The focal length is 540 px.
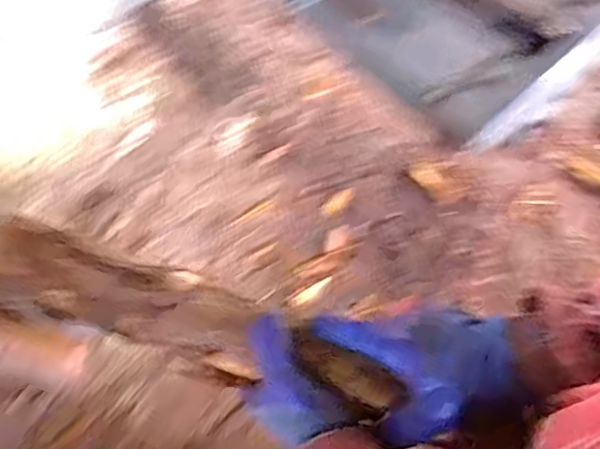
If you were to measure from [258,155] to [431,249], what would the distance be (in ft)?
2.00

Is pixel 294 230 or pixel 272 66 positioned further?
pixel 272 66

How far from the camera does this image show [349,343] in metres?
0.44

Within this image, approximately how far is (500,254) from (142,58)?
1339mm

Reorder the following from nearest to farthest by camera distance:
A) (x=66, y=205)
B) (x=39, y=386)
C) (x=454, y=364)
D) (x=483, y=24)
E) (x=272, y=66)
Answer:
(x=454, y=364), (x=483, y=24), (x=39, y=386), (x=66, y=205), (x=272, y=66)

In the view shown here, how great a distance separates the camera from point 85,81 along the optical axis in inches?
74.74

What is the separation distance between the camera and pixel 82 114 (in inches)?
75.99

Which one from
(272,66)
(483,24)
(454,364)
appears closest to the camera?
(454,364)

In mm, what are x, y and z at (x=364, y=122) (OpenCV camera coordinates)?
(203, -319, 1691)

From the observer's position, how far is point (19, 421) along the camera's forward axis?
1476 millimetres

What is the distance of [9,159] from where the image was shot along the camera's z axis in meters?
1.83

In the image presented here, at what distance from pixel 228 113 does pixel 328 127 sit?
0.42 meters

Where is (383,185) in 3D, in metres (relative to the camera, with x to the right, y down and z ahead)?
(0.251, -0.118, 1.625)

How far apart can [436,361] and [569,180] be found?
4.491 ft

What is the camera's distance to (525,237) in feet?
5.01

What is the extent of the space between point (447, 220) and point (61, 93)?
1345 mm

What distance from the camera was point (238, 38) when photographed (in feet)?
6.19

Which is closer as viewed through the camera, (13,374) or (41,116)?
(13,374)

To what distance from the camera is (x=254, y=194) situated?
1687 mm

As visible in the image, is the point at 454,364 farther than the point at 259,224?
No

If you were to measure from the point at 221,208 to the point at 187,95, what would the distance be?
476 millimetres

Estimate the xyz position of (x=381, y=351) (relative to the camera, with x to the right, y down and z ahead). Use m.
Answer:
(0.066, 0.104, 0.440)

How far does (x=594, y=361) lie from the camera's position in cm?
35.3
